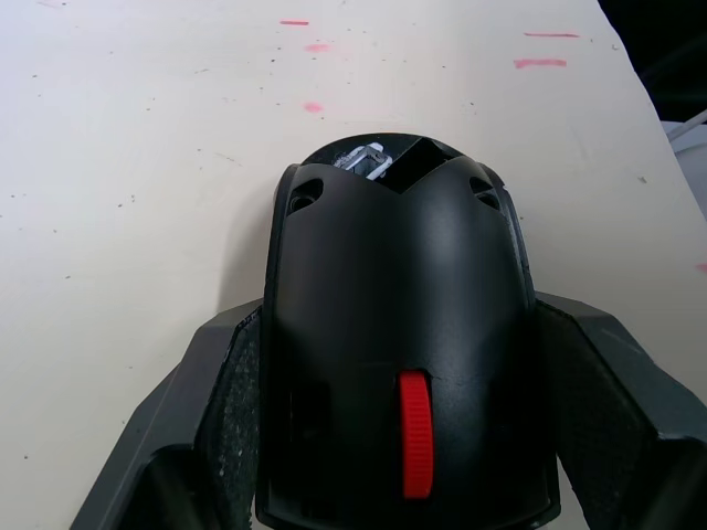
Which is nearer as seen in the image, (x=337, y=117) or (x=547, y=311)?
(x=547, y=311)

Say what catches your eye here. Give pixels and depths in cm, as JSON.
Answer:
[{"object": "red wheel", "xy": [414, 447], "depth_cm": 6.7}]

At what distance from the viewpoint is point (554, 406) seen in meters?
0.079

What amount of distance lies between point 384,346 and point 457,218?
0.109 feet

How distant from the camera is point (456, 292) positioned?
84 millimetres

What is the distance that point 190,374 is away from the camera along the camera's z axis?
63 millimetres

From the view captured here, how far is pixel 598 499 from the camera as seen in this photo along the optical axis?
0.065 m

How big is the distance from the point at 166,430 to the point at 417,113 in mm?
129

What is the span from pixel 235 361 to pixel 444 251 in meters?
0.046

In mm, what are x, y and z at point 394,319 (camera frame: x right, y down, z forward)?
(8, 10, 81)

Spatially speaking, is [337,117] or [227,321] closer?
[227,321]

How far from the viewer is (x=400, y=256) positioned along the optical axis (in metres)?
0.087

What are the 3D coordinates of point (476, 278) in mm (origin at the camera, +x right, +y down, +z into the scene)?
(25, 3, 87)

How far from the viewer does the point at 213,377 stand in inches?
2.44

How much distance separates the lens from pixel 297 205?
102mm

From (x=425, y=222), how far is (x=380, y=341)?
0.090ft

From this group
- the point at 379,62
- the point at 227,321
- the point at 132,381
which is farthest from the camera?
the point at 379,62

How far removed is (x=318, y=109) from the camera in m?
0.149
